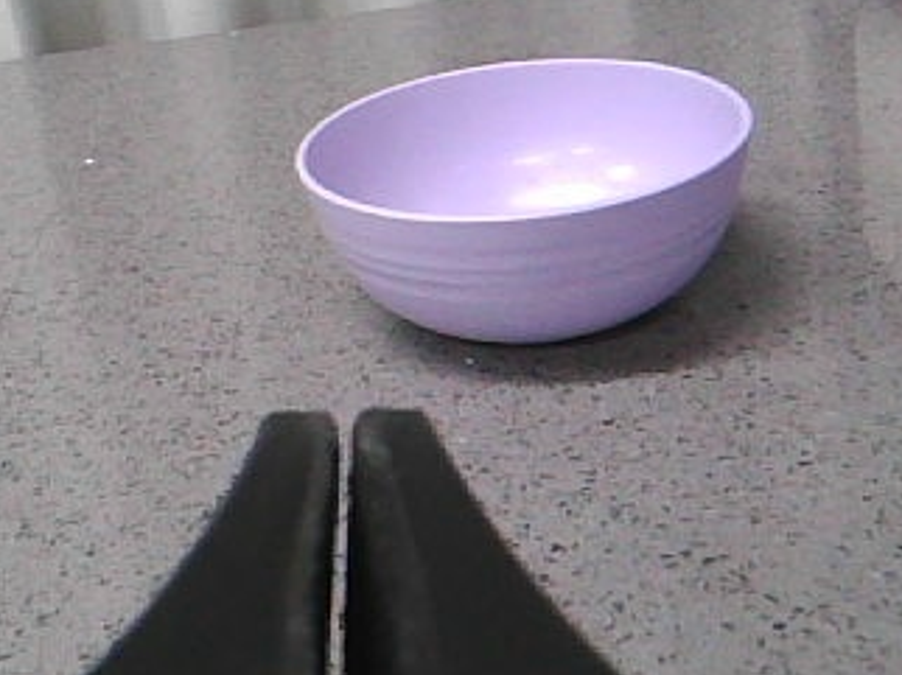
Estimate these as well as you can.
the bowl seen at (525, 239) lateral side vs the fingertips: Right.
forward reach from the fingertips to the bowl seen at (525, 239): 0.214 m.
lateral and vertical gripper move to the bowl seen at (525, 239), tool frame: 0.046 m to the right and 0.068 m down.
